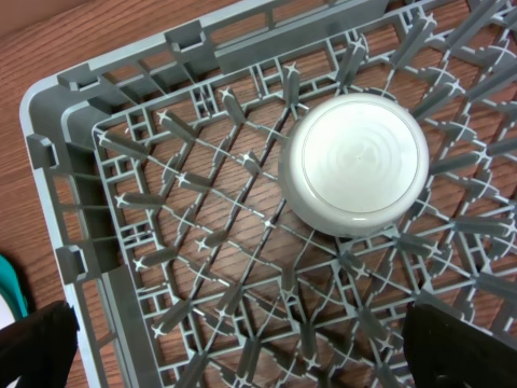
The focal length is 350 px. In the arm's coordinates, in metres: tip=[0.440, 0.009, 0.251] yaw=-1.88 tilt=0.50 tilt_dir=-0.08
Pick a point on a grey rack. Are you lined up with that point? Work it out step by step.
Grey rack: pixel (293, 312)
Spot straight below the gripper: (271, 243)
Offset right in the picture ~ 0.023 m
Offset up in the picture ~ -0.064 m
Picture right, in the arm's axes = (cos(yaw), sin(yaw)) = (cos(-1.88), sin(-1.88)) = (-0.304, -0.953)
Picture up, in the arm's axes = (-sin(yaw), cos(yaw)) = (0.953, -0.304)
Move = offset right * picture right + offset up * picture up = 0.023 * (-0.304, -0.953) + (-0.064) * (0.953, -0.304) = (-0.068, -0.002) m
Target = tip + move = (0.440, 0.009) + (-0.068, -0.002) = (0.372, 0.007) m
Length of the move = sqrt((-0.068)**2 + (-0.002)**2) = 0.068 m
Lined up (within 0.02 m)? 0.068 >= 0.02, so no
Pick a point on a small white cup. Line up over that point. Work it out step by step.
Small white cup: pixel (353, 167)
Spot straight below the gripper: (271, 243)
Offset right in the picture ~ 0.063 m
Offset up in the picture ~ 0.063 m
Picture right, in the arm's axes = (cos(yaw), sin(yaw)) = (cos(-1.88), sin(-1.88)) = (-0.304, -0.953)
Picture up, in the arm's axes = (-sin(yaw), cos(yaw)) = (0.953, -0.304)
Move = offset right * picture right + offset up * picture up = 0.063 * (-0.304, -0.953) + 0.063 * (0.953, -0.304) = (0.041, -0.079) m
Target = tip + move = (0.440, 0.009) + (0.041, -0.079) = (0.481, -0.070) m
Length of the move = sqrt(0.041**2 + (-0.079)**2) = 0.089 m
Lined up already (within 0.02 m)? 0.089 >= 0.02, so no
